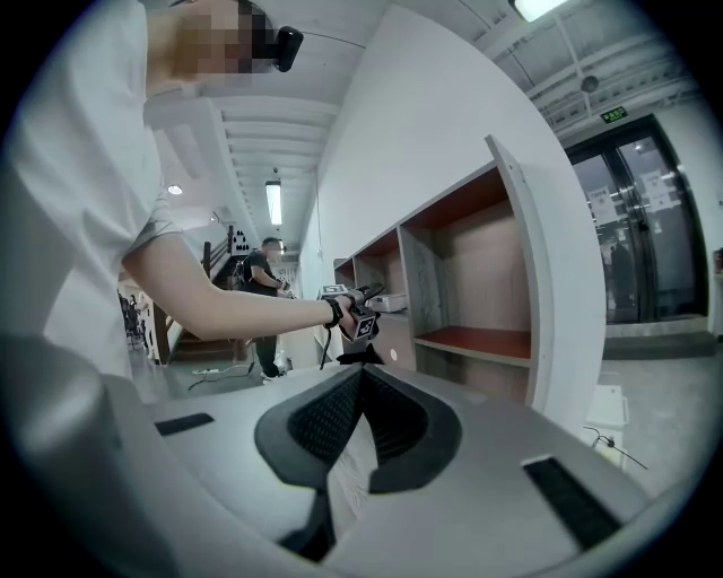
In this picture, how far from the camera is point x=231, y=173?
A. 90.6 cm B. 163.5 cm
B
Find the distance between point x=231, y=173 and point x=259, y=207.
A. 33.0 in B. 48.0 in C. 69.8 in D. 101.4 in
B
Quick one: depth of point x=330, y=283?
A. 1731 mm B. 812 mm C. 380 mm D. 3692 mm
A
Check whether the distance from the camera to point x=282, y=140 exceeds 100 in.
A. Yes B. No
B
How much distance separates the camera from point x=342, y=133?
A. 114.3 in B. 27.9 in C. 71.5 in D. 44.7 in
D
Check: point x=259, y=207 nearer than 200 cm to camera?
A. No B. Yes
A
